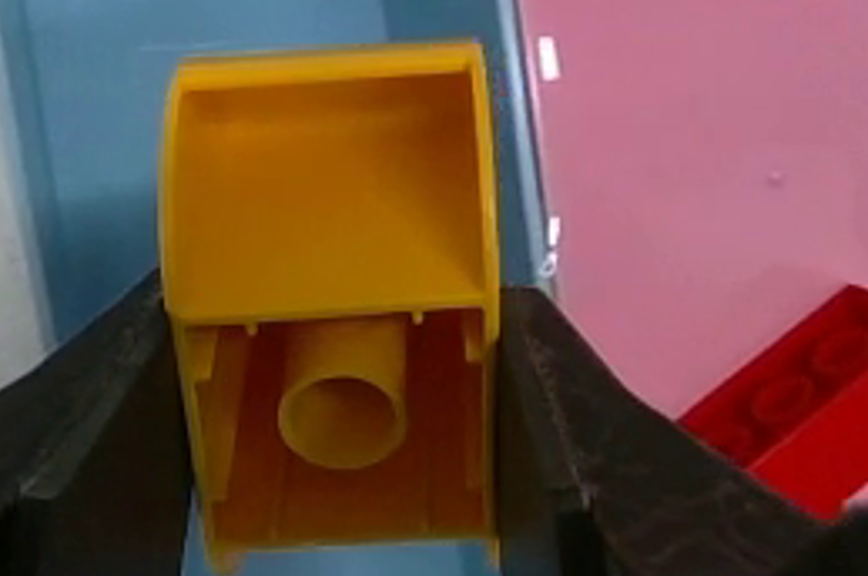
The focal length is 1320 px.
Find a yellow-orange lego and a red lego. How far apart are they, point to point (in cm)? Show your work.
Yellow-orange lego: pixel (326, 182), depth ≈ 13.9 cm
Red lego: pixel (826, 416), depth ≈ 25.0 cm
Difference across the image ≈ 10.1 cm
Depth difference = 25.0 - 13.9 = 11.1 cm
Distance = √(difference across the image² + depth difference²) = √(10.1² + 11.1²) = 15.0 cm
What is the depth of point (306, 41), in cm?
25.4
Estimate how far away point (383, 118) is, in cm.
14.3
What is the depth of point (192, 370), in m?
0.134
